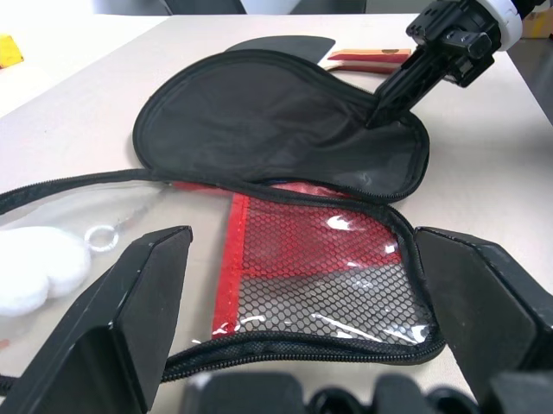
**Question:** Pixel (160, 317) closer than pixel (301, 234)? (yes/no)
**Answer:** yes

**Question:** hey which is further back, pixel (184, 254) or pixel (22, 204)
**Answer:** pixel (22, 204)

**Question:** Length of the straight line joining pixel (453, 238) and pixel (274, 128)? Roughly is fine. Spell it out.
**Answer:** twenty-four centimetres

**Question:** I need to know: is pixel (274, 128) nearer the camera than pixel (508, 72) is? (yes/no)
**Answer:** yes

